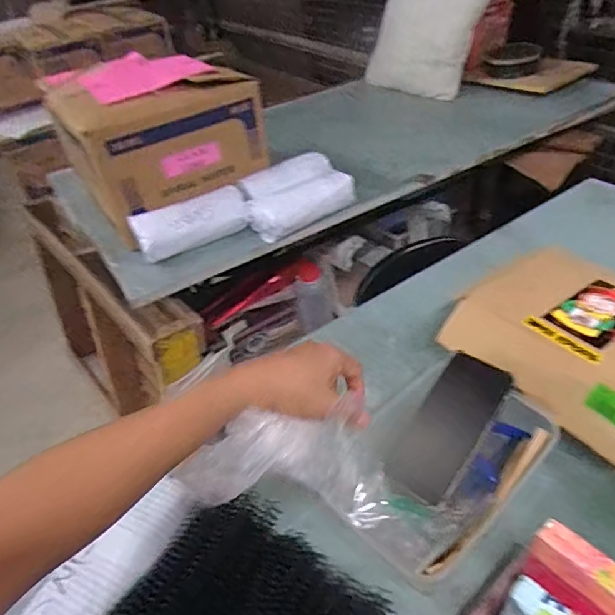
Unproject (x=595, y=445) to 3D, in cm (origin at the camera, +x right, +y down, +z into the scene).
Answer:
(29.5, 14.1, 49.4)

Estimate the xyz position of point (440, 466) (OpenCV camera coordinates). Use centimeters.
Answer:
(14.3, 17.0, 52.2)

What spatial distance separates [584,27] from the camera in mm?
2070

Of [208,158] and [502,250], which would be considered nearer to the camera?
[502,250]

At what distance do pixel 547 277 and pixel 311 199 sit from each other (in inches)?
27.07

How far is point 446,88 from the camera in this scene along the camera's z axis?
2050 millimetres

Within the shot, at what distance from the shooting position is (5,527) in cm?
30.0

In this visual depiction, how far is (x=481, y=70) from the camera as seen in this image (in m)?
1.995

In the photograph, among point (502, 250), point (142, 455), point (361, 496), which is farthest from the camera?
point (502, 250)

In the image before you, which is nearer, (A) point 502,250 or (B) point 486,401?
(B) point 486,401

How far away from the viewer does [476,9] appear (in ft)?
6.420

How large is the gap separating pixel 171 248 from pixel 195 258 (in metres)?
0.063

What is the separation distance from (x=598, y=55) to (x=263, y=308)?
1826 millimetres

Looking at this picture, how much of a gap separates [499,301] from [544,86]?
1.771 metres

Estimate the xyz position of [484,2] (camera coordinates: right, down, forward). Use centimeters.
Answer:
(68.9, -118.6, 193.7)

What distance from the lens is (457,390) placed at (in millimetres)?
551

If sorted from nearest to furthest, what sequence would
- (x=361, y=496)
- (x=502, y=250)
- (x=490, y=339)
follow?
(x=361, y=496)
(x=490, y=339)
(x=502, y=250)

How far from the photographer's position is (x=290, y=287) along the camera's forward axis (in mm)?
1799

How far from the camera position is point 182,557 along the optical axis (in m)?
0.411

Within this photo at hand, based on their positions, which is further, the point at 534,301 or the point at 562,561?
the point at 534,301

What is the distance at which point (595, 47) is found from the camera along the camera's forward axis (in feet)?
6.927

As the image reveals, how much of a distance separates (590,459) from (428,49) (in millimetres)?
1965

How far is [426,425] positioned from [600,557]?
0.217m
